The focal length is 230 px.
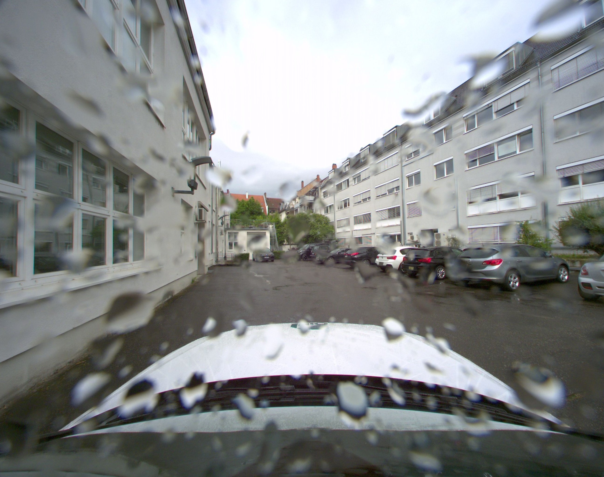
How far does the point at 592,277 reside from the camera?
18.5 ft

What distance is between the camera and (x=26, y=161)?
8.57 ft

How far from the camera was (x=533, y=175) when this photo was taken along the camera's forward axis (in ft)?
48.2

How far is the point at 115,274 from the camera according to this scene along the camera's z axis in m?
4.01

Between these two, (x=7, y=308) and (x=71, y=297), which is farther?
(x=71, y=297)

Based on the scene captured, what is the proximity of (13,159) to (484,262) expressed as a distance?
1045 centimetres

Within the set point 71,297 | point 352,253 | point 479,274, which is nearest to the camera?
point 71,297

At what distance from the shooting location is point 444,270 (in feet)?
32.1

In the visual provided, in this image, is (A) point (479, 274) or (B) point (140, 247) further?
(A) point (479, 274)

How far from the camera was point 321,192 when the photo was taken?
44.8 m

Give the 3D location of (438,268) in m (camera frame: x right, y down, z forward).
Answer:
(5.67, 1.34, 9.69)

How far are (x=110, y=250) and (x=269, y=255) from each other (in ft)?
61.8

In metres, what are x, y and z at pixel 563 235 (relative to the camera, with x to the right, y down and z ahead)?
(11.78, -0.07, 10.34)

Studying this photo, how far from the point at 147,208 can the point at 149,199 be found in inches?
10.5

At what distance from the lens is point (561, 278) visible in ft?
26.4

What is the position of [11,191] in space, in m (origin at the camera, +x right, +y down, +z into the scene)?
(-3.16, -0.48, 2.43)

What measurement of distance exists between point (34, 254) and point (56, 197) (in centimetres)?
79

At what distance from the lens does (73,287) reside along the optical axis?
3017 mm

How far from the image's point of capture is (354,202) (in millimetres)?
34079

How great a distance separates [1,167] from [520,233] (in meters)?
19.2

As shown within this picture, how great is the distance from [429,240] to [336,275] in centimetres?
1583

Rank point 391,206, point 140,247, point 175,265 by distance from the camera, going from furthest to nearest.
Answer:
point 391,206 > point 175,265 > point 140,247

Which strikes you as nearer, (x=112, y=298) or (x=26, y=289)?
(x=26, y=289)
